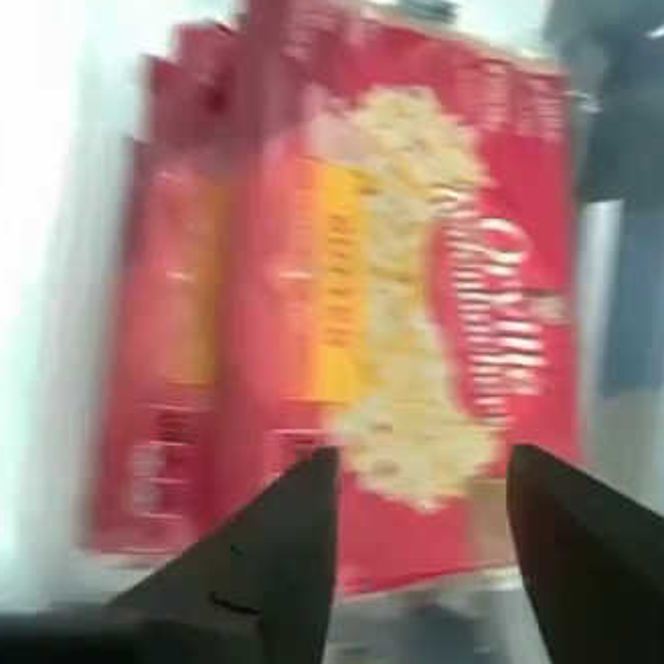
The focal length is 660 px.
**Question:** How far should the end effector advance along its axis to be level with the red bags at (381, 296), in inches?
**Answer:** 3.3 inches

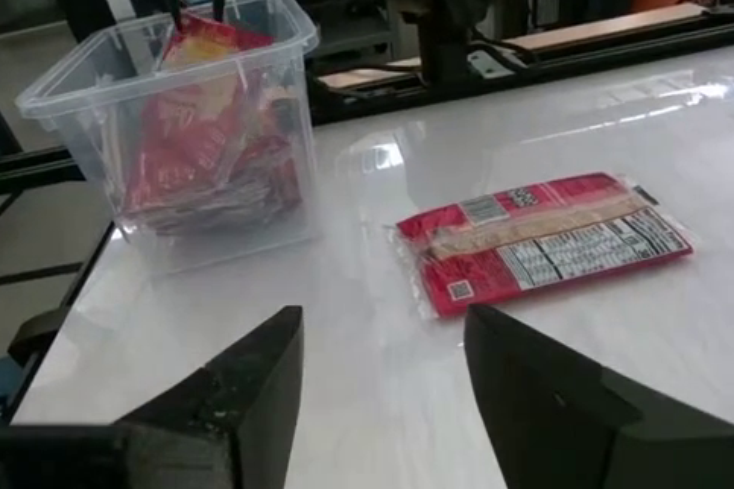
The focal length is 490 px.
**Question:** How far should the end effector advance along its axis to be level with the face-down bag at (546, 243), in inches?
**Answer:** 7.7 inches

